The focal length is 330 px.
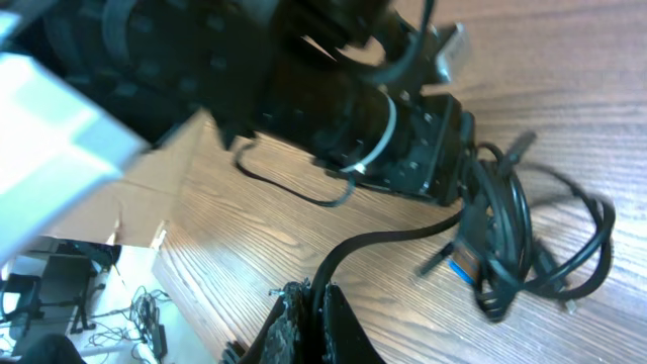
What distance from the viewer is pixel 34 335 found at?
3090mm

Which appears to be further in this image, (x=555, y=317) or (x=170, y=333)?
(x=170, y=333)

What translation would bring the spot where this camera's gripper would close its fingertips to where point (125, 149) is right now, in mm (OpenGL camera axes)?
(-75, 47, -31)

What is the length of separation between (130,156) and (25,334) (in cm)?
420.4

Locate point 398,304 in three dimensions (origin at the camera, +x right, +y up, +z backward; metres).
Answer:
(0.094, -0.150, -0.393)

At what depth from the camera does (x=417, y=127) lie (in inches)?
8.36

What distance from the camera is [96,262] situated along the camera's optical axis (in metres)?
3.38

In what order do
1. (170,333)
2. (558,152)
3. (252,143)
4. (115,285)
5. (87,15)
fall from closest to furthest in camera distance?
(87,15), (558,152), (252,143), (170,333), (115,285)

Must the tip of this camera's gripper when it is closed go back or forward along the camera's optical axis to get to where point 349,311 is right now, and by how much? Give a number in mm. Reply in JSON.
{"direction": "back", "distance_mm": 21}

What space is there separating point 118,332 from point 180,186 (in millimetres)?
2565

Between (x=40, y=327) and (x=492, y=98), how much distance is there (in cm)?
425.6

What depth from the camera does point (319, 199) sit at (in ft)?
1.70

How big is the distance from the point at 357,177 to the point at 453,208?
197 mm

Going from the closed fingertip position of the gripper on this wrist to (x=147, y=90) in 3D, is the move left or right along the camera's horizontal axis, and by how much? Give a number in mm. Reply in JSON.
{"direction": "left", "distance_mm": 63}

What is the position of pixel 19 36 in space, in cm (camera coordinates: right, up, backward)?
(-8.9, 4.2, -9.6)

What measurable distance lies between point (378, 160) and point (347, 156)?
2.1cm

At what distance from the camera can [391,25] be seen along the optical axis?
0.628 ft

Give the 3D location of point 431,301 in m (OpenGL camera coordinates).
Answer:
(0.125, -0.137, -0.369)

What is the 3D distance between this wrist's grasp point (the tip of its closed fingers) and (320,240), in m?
0.41

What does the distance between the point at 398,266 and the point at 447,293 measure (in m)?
0.07

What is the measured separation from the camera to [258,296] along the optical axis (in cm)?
55.4

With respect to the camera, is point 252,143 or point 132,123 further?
point 252,143

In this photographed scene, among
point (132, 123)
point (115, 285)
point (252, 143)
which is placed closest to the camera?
point (132, 123)

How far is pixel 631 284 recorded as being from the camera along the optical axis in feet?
0.88

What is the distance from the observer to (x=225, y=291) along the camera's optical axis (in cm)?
61.3

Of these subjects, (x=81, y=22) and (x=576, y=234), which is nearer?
(x=81, y=22)

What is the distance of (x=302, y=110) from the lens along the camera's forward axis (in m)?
0.17
